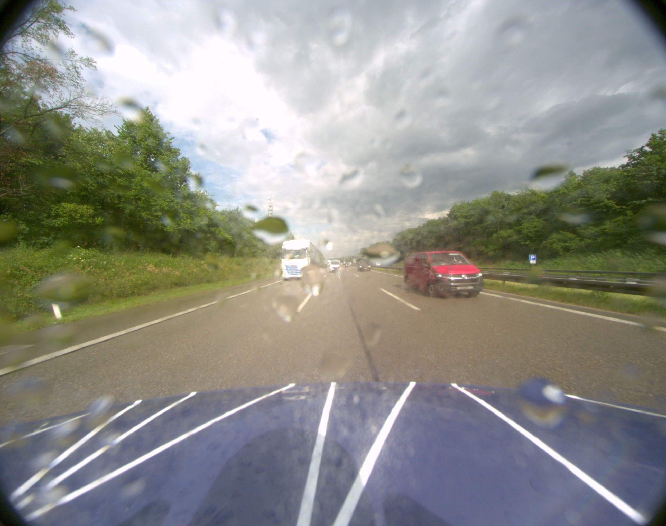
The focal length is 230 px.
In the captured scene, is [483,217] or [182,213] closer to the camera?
[182,213]

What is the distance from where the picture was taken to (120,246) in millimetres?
17612

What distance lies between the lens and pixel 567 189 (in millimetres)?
41760

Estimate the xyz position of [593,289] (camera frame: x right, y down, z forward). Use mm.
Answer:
(7863, 725, 7089)

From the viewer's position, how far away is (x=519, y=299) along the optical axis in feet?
30.2

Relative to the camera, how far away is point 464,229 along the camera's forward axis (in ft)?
199

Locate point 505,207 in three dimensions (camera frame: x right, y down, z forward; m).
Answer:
(42.49, -14.40, 58.19)

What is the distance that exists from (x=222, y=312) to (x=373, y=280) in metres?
13.4

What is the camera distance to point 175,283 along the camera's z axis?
16.4 metres

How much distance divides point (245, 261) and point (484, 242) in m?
53.1

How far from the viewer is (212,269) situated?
893 inches

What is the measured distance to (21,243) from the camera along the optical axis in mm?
13074

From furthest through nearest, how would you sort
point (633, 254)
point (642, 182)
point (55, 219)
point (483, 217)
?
point (483, 217) > point (642, 182) > point (633, 254) > point (55, 219)

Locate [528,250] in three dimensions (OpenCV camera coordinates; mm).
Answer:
(36901, -2920, 44348)

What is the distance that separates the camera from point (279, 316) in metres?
7.47

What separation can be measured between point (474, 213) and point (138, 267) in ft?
210

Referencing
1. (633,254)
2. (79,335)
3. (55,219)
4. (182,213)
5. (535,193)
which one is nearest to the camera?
(79,335)

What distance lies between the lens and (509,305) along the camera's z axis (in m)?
7.89

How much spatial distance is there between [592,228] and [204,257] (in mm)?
52919

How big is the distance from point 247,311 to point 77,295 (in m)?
8.28

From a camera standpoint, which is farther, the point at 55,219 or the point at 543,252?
the point at 543,252

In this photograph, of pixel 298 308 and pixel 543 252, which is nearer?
pixel 298 308

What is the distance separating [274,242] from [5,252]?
5475 cm
